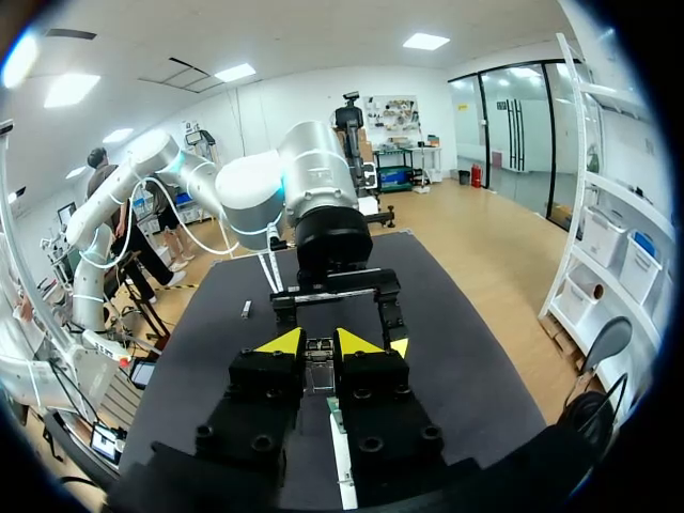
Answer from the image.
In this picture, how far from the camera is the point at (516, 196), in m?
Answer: Depth: 2.509 metres.
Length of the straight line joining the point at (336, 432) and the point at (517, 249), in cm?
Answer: Somewhere around 229.0 centimetres.
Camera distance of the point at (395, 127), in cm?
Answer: About 340.8 centimetres.
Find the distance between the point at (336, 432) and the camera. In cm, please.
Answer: I'd estimate 22.6 centimetres.
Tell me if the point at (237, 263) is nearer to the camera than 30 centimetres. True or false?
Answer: False.
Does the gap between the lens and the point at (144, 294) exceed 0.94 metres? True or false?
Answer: True.
